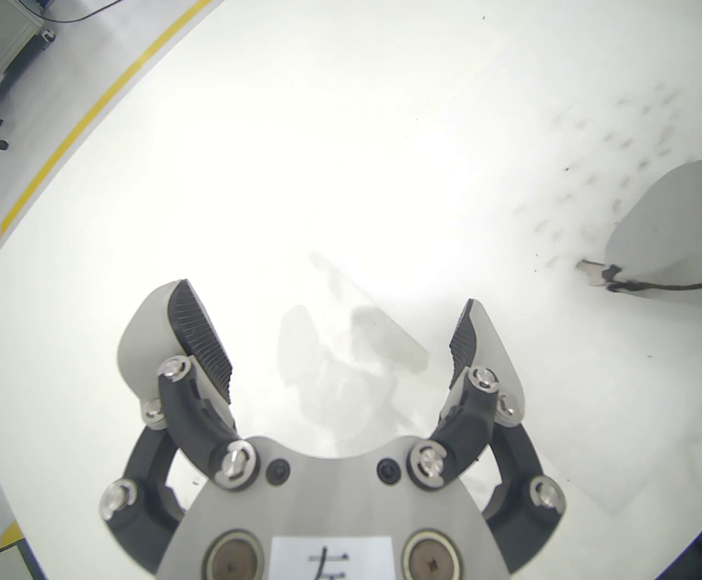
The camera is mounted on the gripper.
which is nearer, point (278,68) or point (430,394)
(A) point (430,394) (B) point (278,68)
A

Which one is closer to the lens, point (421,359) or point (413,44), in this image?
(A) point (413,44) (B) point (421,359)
B

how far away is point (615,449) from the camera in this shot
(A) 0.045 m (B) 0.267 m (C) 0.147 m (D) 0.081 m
C

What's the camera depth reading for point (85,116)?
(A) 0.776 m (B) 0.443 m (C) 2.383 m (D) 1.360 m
D

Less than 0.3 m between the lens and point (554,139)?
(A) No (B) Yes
B

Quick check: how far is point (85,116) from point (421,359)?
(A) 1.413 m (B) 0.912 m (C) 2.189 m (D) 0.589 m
C

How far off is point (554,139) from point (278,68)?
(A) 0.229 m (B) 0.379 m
A

